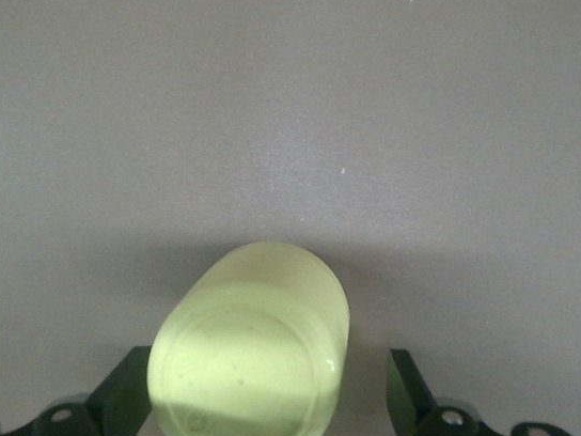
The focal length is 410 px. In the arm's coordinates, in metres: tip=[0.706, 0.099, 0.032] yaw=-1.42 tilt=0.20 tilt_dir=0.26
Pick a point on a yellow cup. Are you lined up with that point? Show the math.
Yellow cup: at (250, 364)
Spot straight below the gripper: (275, 361)
Gap right in the picture ~ -0.003 m
Gap up in the picture ~ 0.014 m
Picture right, in the arm's axes = (cos(yaw), sin(yaw)) = (cos(-1.42), sin(-1.42)) = (0.150, -0.989)
Picture up, in the arm's axes = (-sin(yaw), cos(yaw)) = (0.989, 0.150)
Move = gap right * picture right + gap up * picture up = -0.003 * (0.150, -0.989) + 0.014 * (0.989, 0.150) = (0.013, 0.005) m
Target = tip + move = (0.706, 0.099) + (0.013, 0.005) = (0.719, 0.104) m
Distance to move = sqrt(0.013**2 + 0.005**2) = 0.014 m
Lined up (within 0.02 m)? 0.014 < 0.02, so yes
